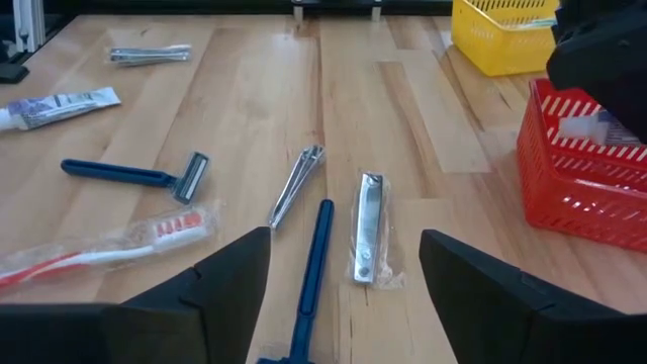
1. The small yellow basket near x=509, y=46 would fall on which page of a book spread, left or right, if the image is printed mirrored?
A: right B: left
B
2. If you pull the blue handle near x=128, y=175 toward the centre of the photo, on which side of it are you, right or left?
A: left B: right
B
